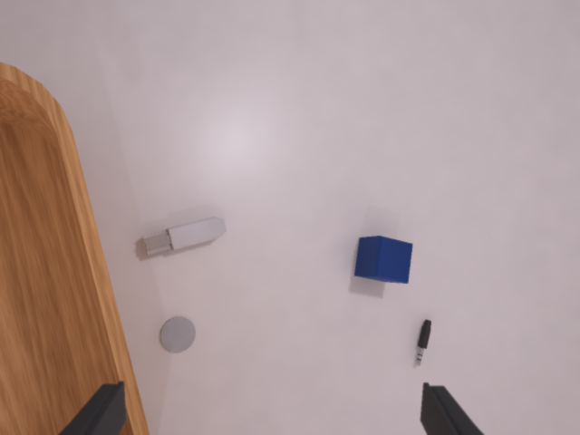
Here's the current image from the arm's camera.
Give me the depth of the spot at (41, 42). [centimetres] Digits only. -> 26.7
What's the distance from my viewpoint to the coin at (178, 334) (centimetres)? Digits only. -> 28.1
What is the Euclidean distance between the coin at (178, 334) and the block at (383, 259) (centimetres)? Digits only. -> 14.5
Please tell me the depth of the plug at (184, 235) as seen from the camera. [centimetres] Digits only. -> 27.8
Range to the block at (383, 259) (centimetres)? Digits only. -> 31.4
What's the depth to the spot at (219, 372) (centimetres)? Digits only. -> 29.1
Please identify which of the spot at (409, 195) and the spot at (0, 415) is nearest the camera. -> spot at (0, 415)
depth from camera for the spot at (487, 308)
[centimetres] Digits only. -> 38.6
